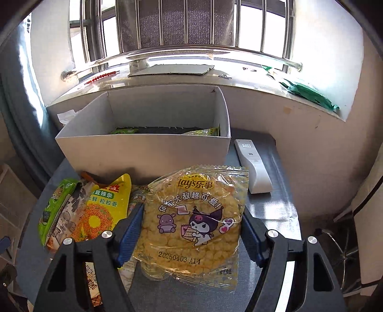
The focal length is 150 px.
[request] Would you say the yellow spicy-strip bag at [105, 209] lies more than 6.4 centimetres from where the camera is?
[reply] yes
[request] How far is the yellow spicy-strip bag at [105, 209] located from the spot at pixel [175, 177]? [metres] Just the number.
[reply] 0.112
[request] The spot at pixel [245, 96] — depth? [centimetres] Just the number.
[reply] 31.5
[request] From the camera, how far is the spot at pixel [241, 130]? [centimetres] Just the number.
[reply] 38.3
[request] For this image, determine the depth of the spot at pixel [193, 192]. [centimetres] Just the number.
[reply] 10.6
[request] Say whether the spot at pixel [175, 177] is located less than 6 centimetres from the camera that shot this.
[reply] no
